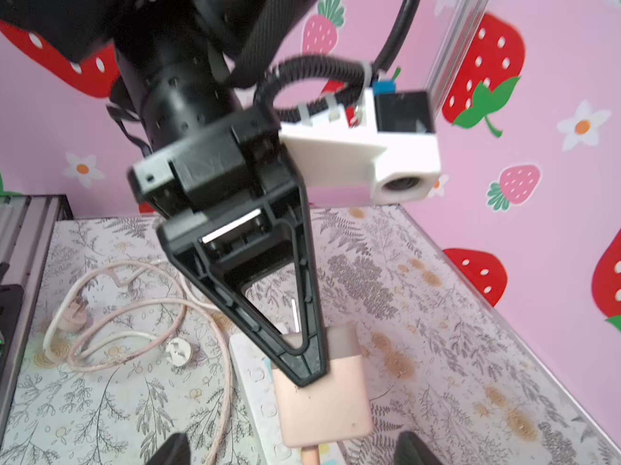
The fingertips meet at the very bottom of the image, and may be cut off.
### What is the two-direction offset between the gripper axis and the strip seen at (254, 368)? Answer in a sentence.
The sideways and vertical offset from the gripper's axis to the strip seen at (254, 368) is 4.1 centimetres to the left and 17.9 centimetres down.

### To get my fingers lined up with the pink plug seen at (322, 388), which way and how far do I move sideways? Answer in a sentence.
Measured sideways from the fingers, the position of the pink plug seen at (322, 388) is 1.5 centimetres to the right.

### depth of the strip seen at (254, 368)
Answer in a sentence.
The strip seen at (254, 368) appears at a camera distance of 37.8 centimetres.

